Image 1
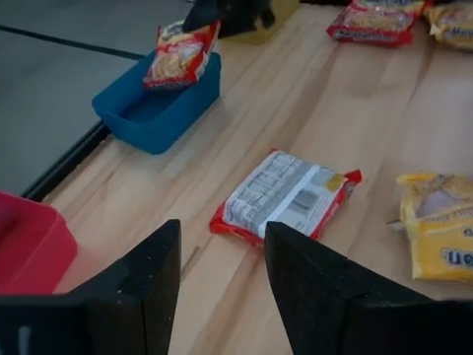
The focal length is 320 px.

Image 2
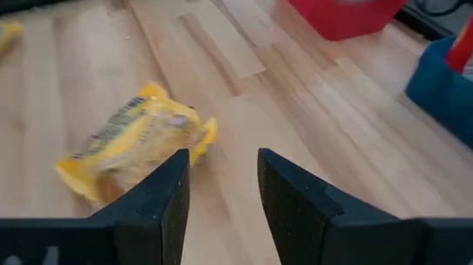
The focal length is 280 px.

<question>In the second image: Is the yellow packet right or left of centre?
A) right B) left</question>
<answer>B</answer>
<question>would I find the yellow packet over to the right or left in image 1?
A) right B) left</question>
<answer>A</answer>
